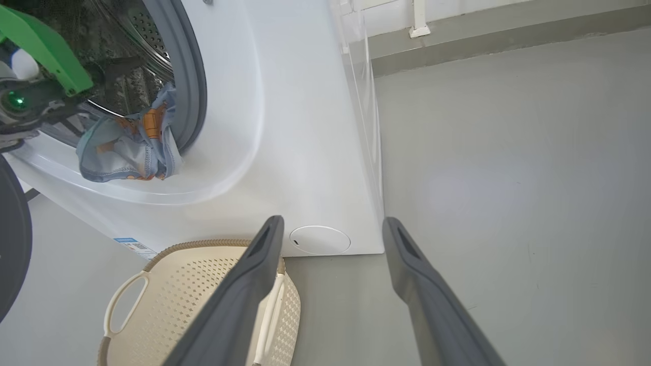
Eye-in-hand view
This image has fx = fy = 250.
From where the picture was taken, the spot at pixel <315, 123> is about 10 inches away.
The real-world distance between the spot at pixel <309, 230> and the white post located at <420, 23> is approximately 33 inches.
Ranking the white post located at <420, 23> and the spot at pixel <320, 146> by depth, the farther comes out as the white post located at <420, 23>.
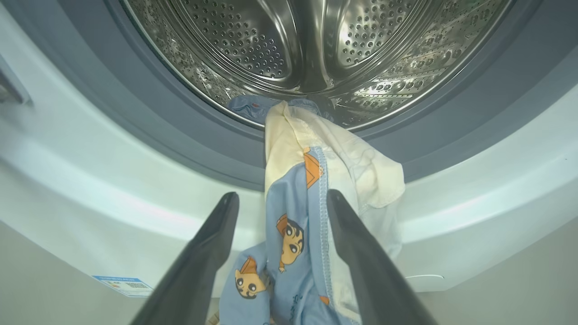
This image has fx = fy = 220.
From where the picture was taken, the spot at pixel <379, 222> is about 7 inches away.
The real-world distance between the grey-blue gasket located at <180, 126> and the spot at pixel <247, 73> is approximately 14 inches.
Ranking the steel drum located at <316, 45> and the grey-blue gasket located at <180, 126> by depth, the farther comes out as the steel drum.
